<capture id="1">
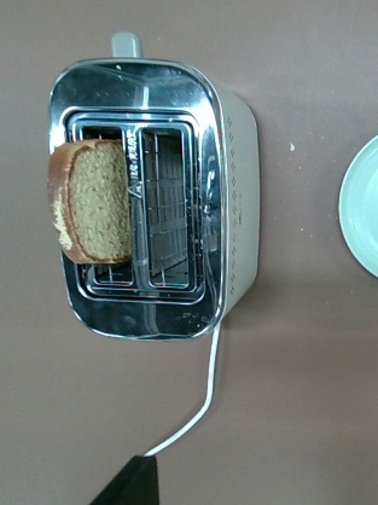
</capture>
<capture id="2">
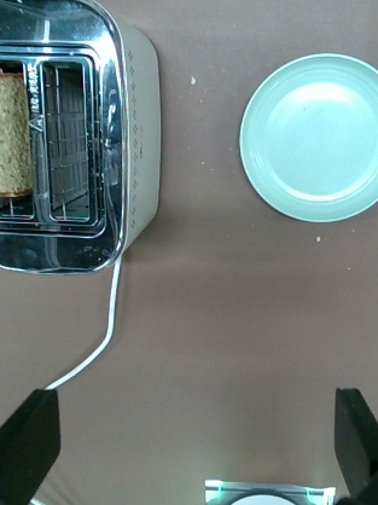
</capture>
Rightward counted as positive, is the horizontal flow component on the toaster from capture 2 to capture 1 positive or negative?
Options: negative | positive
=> positive
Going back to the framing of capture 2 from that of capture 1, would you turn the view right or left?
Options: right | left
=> right
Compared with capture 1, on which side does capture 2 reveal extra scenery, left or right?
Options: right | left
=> right
